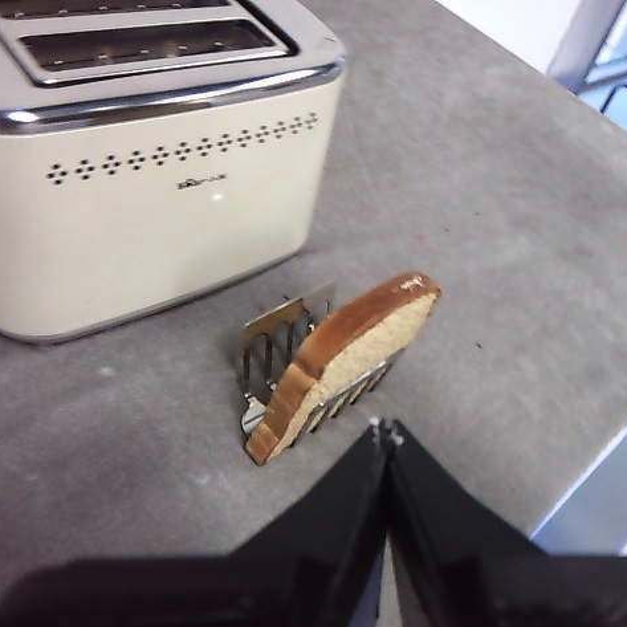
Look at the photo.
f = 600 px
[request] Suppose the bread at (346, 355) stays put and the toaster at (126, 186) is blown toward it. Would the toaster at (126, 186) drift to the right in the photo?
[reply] yes
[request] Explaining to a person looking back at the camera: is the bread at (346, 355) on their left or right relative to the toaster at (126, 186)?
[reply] left
